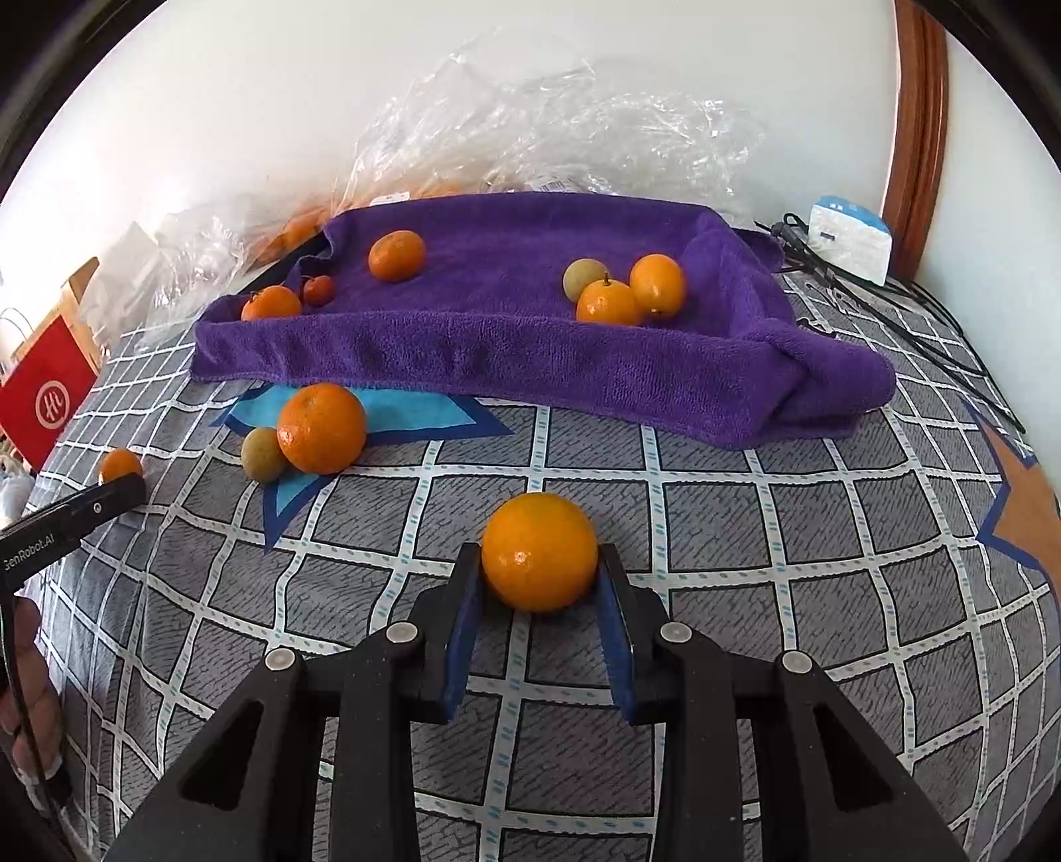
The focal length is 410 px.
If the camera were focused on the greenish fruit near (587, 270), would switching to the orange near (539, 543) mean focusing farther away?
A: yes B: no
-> B
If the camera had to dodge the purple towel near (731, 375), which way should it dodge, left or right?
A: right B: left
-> B
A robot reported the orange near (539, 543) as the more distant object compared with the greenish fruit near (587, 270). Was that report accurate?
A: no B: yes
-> A
